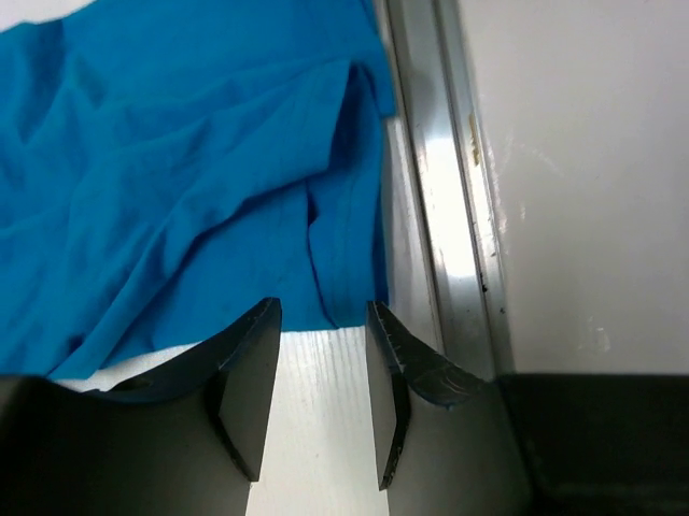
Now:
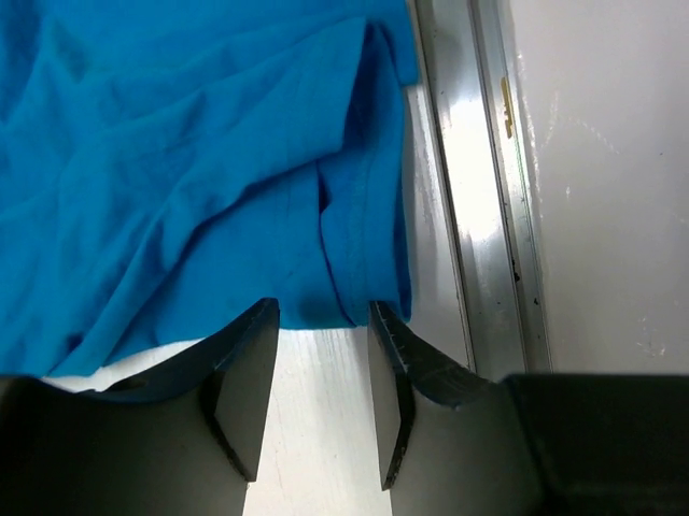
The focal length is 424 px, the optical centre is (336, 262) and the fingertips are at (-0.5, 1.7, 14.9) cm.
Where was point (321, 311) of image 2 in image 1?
[307, 314]
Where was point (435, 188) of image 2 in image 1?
[410, 206]
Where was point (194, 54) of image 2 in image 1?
[202, 86]
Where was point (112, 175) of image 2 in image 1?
[121, 190]
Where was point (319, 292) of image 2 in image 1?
[306, 296]
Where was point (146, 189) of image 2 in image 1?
[152, 203]
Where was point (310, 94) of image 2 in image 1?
[302, 120]
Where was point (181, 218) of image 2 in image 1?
[183, 229]
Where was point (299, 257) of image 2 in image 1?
[289, 264]
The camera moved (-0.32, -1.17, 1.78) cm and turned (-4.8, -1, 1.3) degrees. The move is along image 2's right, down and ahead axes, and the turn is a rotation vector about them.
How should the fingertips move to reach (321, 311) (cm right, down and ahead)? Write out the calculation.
Match in image 1: (307, 314)
Lens distortion: small
With the camera's turn undone = (307, 314) rotated by (4.8, 1, -1.3) degrees = (315, 279)
Disparity in y = 279 - 311 = -32 px
Pixels from centre = 279 - 262 = 17 px
Depth = (focal length * move down - pixels from centre * move ahead) / disparity = (424 * (-1.17) - 17 * 1.78) / (-32) = (-496.08 - 30.26) / (-32) = -526.34 / (-32) = 16.4 cm
Right of the camera = (x - centre x) * depth / focal length = (321 - 336) * 16.4 / 424 = -0.6 cm
Down from the camera = (y - centre y) * depth / focal length = (311 - 262) * 16.4 / 424 = 1.9 cm
From the fingertips = (right, down, depth) - fingertips = (-0.6, 1.9, 16.4) - (-0.5, 1.7, 14.9) = (-0.1, 0.2, 1.5) cm
Between the fingers? maybe
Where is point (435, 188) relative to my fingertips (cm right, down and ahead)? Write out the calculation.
Match in image 1: (410, 206)
Lens distortion: small
With the camera's turn undone = (410, 206) rotated by (4.8, 1, -1.3) degrees = (417, 167)
Disparity in y = 167 - 188 = -21 px
Pixels from centre = 167 - 262 = -95 px
Depth = (focal length * move down - pixels from centre * move ahead) / disparity = (424 * (-1.17) - (-95) * 1.78) / (-21) = (-496.08 - (-169.1)) / (-21) = -326.98 / (-21) = 15.6 cm
Right of the camera = (x - centre x) * depth / focal length = (435 - 336) * 15.6 / 424 = 3.6 cm
Down from the camera = (y - centre y) * depth / focal length = (188 - 262) * 15.6 / 424 = -2.7 cm
From the fingertips = (right, down, depth) - fingertips = (3.6, -2.7, 15.6) - (-0.5, 1.7, 14.9) = (4.1, -4.4, 0.7) cm
Between the fingers? no
